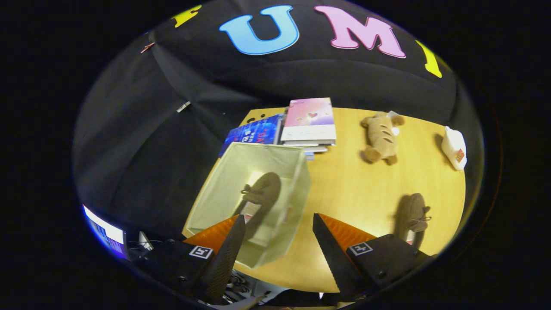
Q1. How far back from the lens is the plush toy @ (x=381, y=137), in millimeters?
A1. approx. 340 mm

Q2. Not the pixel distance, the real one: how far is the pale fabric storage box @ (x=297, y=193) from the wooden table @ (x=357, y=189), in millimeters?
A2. approx. 200 mm

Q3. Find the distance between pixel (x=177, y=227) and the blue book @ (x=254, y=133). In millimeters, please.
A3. approx. 921 mm

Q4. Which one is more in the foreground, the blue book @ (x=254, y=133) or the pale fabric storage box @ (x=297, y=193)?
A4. the pale fabric storage box

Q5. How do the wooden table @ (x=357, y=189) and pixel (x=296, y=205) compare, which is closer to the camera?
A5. pixel (x=296, y=205)

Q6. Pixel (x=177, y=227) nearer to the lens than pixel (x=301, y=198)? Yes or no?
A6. no

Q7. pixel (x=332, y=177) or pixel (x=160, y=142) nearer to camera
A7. pixel (x=332, y=177)

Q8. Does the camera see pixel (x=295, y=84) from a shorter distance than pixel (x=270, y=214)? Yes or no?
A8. no

